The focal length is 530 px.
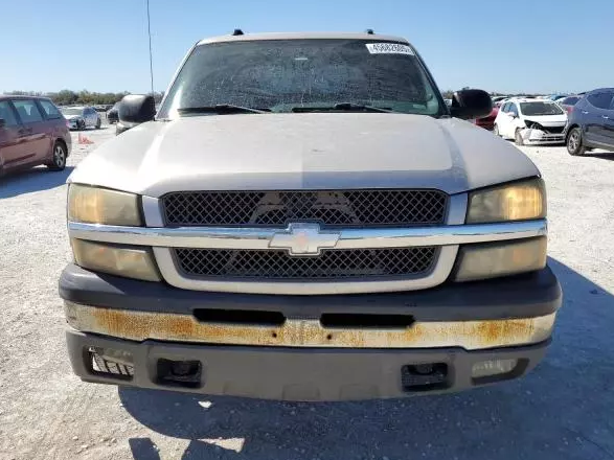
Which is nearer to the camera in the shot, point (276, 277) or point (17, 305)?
point (276, 277)

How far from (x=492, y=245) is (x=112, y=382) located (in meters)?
1.60

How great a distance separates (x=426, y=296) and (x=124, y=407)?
1.75 meters

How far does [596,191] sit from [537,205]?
7744mm

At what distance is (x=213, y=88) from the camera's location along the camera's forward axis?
328 cm

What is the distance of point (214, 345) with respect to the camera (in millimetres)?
1972

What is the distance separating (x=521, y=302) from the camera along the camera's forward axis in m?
1.96

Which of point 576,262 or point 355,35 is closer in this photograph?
point 355,35

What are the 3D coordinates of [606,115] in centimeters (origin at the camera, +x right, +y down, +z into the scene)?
(690, -264, 1228)

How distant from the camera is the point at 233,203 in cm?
198

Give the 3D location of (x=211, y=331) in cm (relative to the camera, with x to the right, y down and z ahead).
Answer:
(-35, 38, 196)

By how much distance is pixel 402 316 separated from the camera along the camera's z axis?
6.40ft

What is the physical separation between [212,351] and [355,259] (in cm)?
63

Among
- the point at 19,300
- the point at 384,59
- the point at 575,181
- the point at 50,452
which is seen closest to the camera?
the point at 50,452

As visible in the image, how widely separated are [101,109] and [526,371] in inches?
1874

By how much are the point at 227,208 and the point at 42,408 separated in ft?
5.38

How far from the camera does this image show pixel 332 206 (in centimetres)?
199

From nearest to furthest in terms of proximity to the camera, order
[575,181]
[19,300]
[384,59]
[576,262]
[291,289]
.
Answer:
1. [291,289]
2. [384,59]
3. [19,300]
4. [576,262]
5. [575,181]

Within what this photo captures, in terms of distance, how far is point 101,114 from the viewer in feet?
132

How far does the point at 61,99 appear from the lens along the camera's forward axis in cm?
6294

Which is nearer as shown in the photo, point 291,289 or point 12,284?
point 291,289

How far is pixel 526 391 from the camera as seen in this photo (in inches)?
113

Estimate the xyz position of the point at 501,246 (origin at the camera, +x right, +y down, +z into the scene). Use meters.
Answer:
(0.74, 0.06, 2.02)
